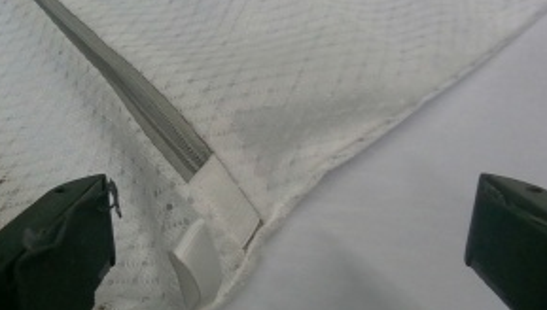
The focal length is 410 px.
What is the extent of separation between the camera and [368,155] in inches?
6.29

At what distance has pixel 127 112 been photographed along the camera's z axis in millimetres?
137

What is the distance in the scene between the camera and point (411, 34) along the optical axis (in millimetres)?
185

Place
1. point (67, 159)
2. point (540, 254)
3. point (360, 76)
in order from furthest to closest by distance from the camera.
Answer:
point (360, 76), point (67, 159), point (540, 254)

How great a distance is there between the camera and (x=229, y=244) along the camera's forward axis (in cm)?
11.7

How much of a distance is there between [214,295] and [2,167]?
76 millimetres

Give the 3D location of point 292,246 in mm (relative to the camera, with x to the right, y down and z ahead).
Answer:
(6, 32, 141)

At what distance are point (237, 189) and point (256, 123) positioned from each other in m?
0.026

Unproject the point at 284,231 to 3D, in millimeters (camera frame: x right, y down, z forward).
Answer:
(4, 26, 141)

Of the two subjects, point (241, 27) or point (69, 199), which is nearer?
point (69, 199)

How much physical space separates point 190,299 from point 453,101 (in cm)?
13.4

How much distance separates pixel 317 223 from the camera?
146 mm

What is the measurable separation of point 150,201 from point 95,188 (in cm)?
3.8

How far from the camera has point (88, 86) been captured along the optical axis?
146 millimetres

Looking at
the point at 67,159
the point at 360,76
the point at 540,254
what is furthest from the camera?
the point at 360,76

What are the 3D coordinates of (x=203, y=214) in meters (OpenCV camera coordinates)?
(-0.020, 0.017, 0.116)

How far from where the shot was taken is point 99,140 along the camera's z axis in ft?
0.438

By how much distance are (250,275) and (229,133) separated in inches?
1.85

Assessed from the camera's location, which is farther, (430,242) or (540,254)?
(430,242)

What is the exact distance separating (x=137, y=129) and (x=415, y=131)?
4.21 inches

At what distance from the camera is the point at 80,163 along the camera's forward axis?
0.421ft

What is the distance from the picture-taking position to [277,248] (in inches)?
5.41

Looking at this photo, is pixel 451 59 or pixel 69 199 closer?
pixel 69 199
